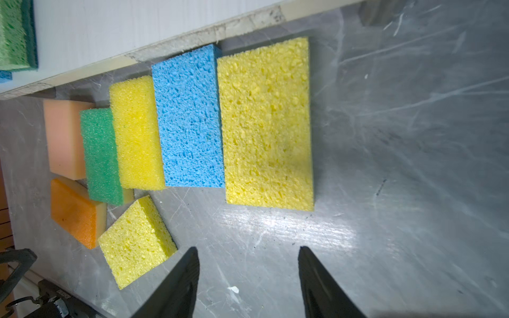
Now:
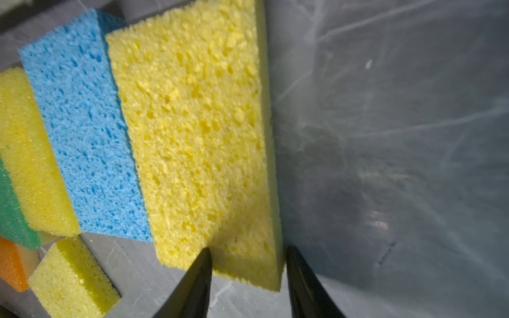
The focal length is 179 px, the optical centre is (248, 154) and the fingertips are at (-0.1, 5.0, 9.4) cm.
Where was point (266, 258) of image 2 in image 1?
[306, 187]
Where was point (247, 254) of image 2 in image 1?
[293, 187]
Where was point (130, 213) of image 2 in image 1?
[210, 168]
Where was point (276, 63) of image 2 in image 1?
[314, 75]
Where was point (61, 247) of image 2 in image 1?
[141, 203]
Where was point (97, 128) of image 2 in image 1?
[197, 111]
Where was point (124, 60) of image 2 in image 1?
[227, 72]
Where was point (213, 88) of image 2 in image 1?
[281, 86]
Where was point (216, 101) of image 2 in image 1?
[282, 93]
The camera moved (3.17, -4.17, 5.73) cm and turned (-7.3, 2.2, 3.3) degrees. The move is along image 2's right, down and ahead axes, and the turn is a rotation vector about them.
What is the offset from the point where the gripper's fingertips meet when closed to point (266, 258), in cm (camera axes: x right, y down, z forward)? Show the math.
Same point in image 1: (306, 187)
Lens distortion: small
With the camera's turn undone = (306, 187) rotated by (7.3, -2.2, -3.3) degrees = (299, 161)
Parallax in y = 161 - 258 = -97 px
Pixels from centre = 161 - 154 = 7 px
Depth = (focal length · move down - pixels from centre · move ahead) / parallax = (179 · (-4.17) - 7 · 5.73) / (-97) = (-746.43 - 40.11) / (-97) = -786.54 / (-97) = 8.1 cm
Right of the camera ≈ 0.8 cm
Down from the camera ≈ 4.4 cm
From the fingertips = (right, down, depth) - fingertips = (0.8, 4.4, 8.1) - (-0.1, 5.0, 9.4) = (0.9, -0.6, -1.3) cm
Between the fingers? maybe
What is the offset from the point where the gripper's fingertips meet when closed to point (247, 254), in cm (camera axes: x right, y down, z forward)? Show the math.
Same point in image 1: (293, 187)
Lens distortion: small
With the camera's turn undone = (293, 187) rotated by (7.3, -2.2, -3.3) degrees = (286, 161)
Parallax in y = 161 - 254 = -93 px
Pixels from centre = 161 - 154 = 7 px
Depth = (focal length · move down - pixels from centre · move ahead) / parallax = (179 · (-4.17) - 7 · 5.73) / (-93) = (-746.43 - 40.11) / (-93) = -786.54 / (-93) = 8.5 cm
Right of the camera ≈ 0.0 cm
Down from the camera ≈ 4.5 cm
From the fingertips = (right, down, depth) - fingertips = (0.0, 4.5, 8.5) - (-0.1, 5.0, 9.4) = (0.1, -0.5, -0.9) cm
Between the fingers? yes
